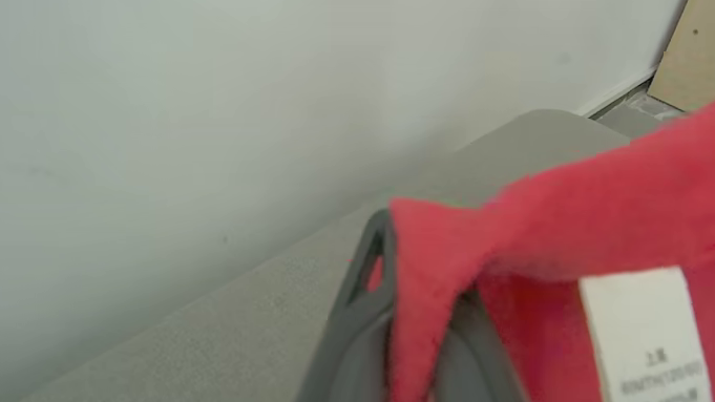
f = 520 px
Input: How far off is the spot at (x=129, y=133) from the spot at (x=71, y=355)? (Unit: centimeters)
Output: ~27 centimeters
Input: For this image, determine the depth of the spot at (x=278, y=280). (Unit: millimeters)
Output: ~486 millimeters
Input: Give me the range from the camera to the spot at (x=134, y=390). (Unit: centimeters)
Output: ~40 centimeters
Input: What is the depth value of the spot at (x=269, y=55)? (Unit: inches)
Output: ~20 inches
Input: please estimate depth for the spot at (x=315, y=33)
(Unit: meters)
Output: ~0.52 meters
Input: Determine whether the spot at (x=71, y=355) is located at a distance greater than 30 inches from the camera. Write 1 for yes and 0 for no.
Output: 0
